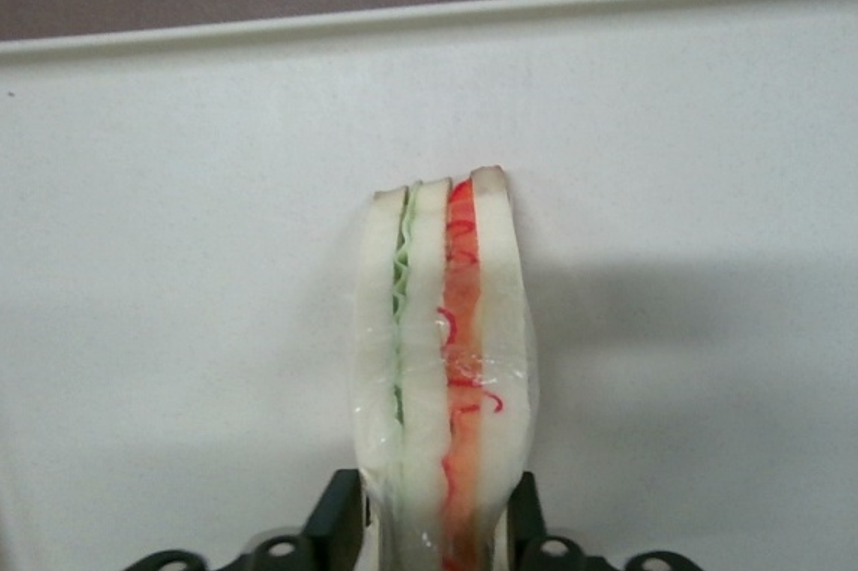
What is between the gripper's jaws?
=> A wrapped sandwich
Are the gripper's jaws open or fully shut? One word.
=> Open
camera image wise should i go up or down to be aiming at the sandwich near <447, 381>
=> Up.
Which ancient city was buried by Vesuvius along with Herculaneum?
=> Pompeii was buried by the eruption of Vesuvius in AD 79.
How far into the scene is the sandwich near <447, 381>, counting from the camera?
=> ~6 in.
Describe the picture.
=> A black gripper has its jaws on either side of a plastic-wrapped sandwich with green and orange-red fillings, against a plain whitish surface with a raised rim.
